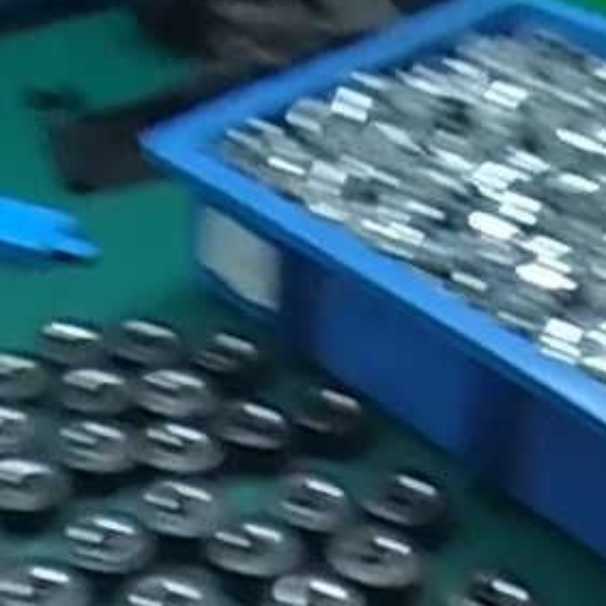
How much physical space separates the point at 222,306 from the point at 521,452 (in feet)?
0.616

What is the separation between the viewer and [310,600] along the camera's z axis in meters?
0.523

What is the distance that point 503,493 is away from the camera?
0.594 m

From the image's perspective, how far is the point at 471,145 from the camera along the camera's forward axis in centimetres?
67.9

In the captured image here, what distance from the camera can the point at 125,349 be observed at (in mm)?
636

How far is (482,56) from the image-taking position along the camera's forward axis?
2.506 feet

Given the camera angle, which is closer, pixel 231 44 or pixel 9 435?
pixel 9 435

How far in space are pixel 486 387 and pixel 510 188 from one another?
0.133 meters

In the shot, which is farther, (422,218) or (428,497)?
(422,218)

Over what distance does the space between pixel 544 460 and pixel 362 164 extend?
0.187m

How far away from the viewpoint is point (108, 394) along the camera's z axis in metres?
0.614

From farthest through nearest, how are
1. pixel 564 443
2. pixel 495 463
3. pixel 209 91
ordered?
pixel 209 91
pixel 495 463
pixel 564 443

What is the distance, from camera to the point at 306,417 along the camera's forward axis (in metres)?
0.607

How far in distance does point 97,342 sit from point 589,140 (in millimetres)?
276

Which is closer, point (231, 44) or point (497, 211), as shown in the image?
point (497, 211)

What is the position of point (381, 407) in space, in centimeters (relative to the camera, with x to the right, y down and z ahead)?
(3.8, 5.1, 63.4)

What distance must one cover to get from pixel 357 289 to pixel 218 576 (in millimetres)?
144

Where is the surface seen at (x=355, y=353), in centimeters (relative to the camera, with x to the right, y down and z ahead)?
(2.5, 2.5, 62.3)

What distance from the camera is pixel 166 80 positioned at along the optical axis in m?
0.854

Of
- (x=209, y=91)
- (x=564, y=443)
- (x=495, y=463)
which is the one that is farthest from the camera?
(x=209, y=91)

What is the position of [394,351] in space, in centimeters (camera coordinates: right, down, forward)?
(4.2, 2.2, 59.3)

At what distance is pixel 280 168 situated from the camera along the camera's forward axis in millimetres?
662

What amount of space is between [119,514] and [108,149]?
334 mm
